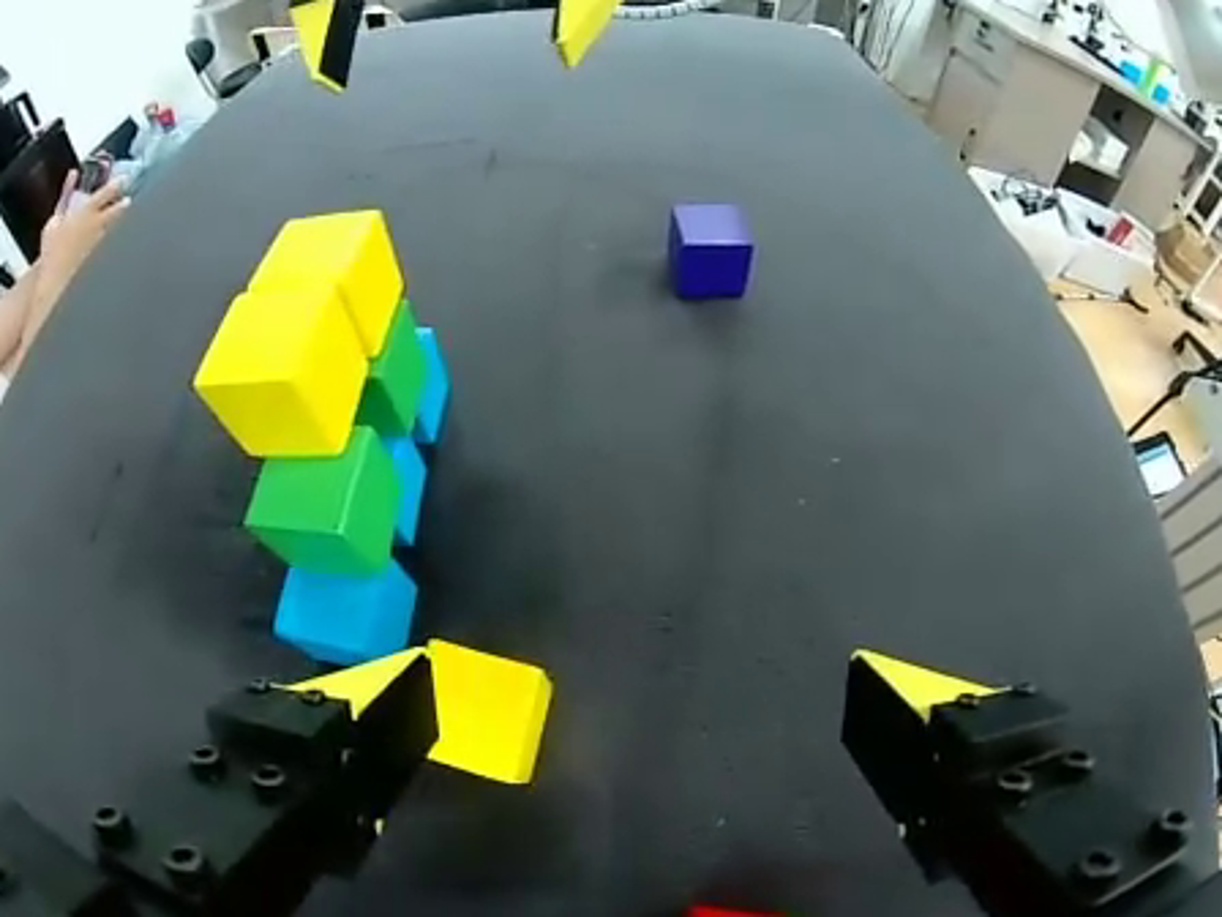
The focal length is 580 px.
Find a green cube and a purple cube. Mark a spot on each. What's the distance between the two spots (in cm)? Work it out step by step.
Green cube: at (323, 517), depth ≈ 11.7 cm
Purple cube: at (710, 233), depth ≈ 22.5 cm
Offset across the image ≈ 14.7 cm
Depth offset = 22.5 - 11.7 = 10.8 cm
Total distance = √(offset across the image² + depth offset²) = √(14.7² + 10.8²) = 18.2 cm
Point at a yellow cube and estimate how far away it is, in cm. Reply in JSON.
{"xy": [279, 375], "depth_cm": 10.2}
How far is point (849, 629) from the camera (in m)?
0.170
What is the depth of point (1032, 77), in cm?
116.5
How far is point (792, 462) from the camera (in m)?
0.203
